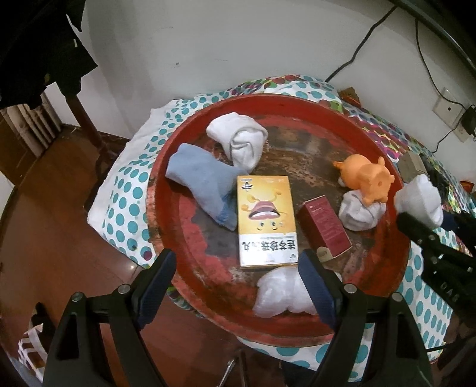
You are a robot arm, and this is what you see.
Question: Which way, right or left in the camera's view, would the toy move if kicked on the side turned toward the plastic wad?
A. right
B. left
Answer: A. right

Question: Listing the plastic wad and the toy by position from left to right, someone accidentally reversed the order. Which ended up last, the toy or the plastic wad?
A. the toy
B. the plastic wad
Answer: B. the plastic wad

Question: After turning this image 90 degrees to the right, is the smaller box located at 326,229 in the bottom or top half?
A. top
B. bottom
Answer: B. bottom

